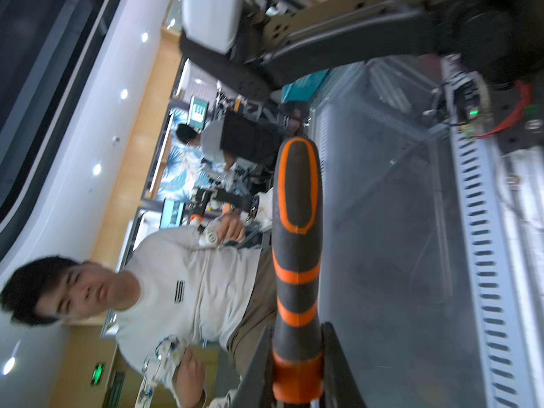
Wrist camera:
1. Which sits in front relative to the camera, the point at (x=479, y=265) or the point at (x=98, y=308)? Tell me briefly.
Pretty sure it's the point at (x=479, y=265).
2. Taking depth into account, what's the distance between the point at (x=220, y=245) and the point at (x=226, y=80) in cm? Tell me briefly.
71.0 cm or so.
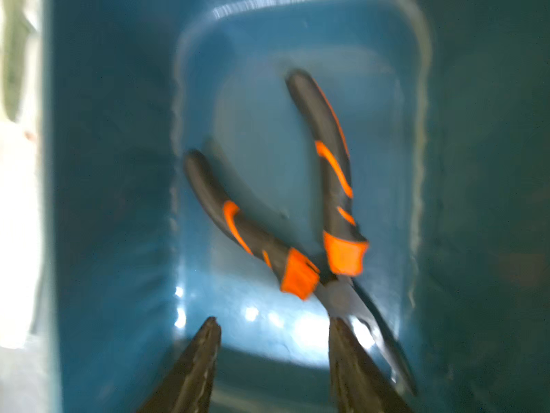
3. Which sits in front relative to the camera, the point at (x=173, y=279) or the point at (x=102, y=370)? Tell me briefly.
Pretty sure it's the point at (x=102, y=370).
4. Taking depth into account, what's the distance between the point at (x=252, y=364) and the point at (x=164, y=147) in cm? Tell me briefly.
13.3 cm or so.
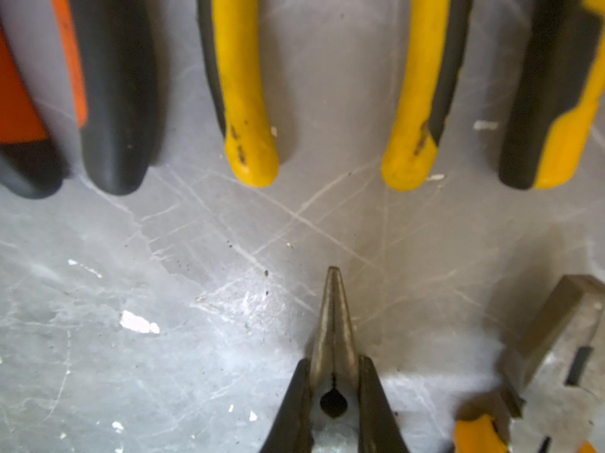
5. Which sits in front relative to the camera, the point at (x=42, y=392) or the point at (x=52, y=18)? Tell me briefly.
Pretty sure it's the point at (x=52, y=18).
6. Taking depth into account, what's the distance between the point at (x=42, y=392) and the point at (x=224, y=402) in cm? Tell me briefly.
8.3 cm or so.
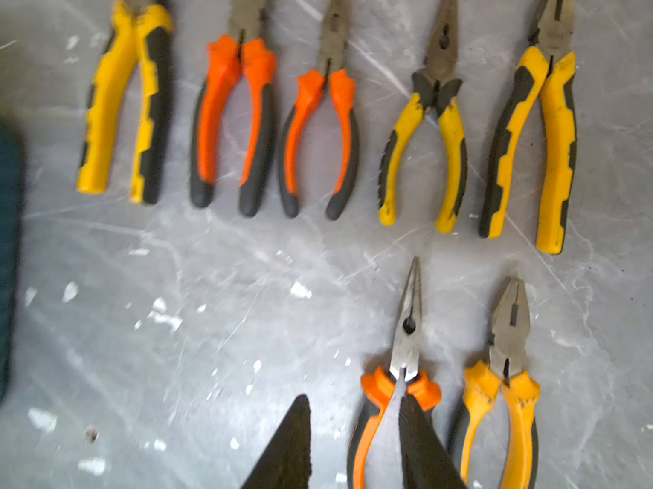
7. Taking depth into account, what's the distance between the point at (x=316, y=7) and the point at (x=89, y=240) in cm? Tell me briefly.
22.9 cm or so.
